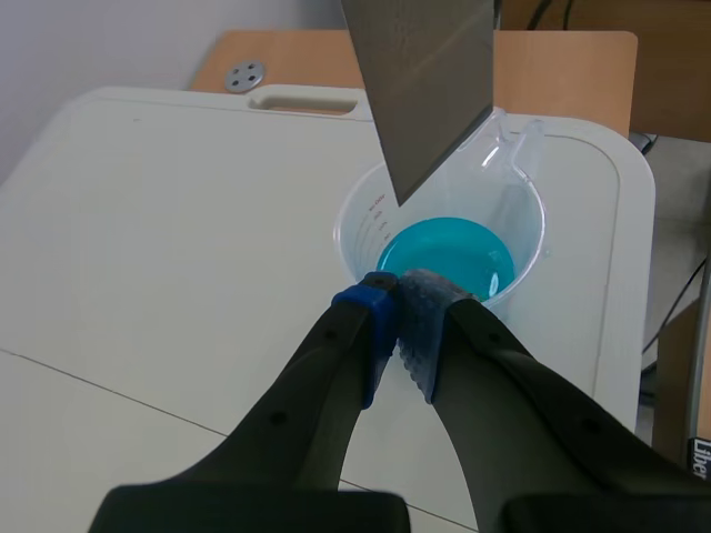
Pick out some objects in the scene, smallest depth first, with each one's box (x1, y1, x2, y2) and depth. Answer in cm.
- gray metal plate: [342, 0, 494, 204], 12.5 cm
- clear plastic measuring cup: [333, 109, 545, 319], 22.8 cm
- white plastic cutting board: [0, 86, 654, 526], 34.1 cm
- gray metal plate: [226, 60, 264, 93], 77.8 cm

